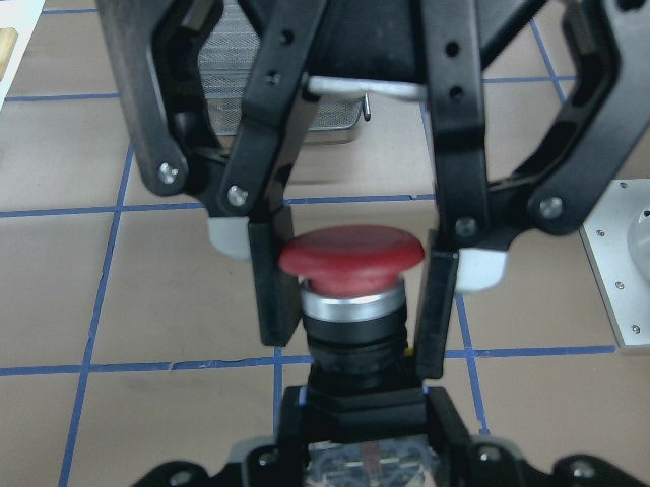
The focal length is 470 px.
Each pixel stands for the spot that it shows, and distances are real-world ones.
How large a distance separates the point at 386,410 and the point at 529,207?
0.204ft

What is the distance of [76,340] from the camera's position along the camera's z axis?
59.7 centimetres

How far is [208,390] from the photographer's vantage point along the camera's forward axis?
0.566m

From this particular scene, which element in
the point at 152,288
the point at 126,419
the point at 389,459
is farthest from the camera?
the point at 152,288

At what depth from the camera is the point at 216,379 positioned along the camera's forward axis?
57.2 centimetres

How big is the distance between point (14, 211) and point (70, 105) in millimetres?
215

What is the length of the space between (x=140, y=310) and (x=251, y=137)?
560mm

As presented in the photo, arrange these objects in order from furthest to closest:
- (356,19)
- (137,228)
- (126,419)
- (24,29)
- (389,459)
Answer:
(24,29) → (137,228) → (126,419) → (389,459) → (356,19)

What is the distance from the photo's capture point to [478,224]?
11.2cm

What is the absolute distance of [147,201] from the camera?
2.288 feet

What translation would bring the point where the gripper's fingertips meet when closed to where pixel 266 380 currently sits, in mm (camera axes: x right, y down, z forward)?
(-87, 107, 411)

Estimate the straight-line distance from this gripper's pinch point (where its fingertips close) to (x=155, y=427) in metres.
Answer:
0.467

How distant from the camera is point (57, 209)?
692 mm

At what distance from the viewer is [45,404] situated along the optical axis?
0.559m

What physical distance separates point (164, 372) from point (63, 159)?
394 mm

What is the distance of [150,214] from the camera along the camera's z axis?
687 millimetres

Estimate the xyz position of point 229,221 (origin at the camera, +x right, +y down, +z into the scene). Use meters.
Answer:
(-0.026, -0.006, 0.126)

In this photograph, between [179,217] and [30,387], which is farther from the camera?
[179,217]

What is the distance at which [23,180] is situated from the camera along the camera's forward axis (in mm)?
718

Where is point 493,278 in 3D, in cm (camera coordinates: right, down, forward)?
(4.1, 0.8, 11.8)

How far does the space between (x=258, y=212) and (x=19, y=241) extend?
68.4 cm

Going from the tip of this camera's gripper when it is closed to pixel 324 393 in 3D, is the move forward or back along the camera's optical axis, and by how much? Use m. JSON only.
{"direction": "back", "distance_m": 0.034}

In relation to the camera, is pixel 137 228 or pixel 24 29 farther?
pixel 24 29

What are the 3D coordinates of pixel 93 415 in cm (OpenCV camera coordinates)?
(-27.5, 20.0, 55.3)

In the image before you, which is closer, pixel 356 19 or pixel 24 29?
pixel 356 19

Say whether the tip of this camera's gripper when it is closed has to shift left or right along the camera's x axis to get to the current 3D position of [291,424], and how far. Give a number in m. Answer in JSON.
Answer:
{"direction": "left", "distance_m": 0.022}
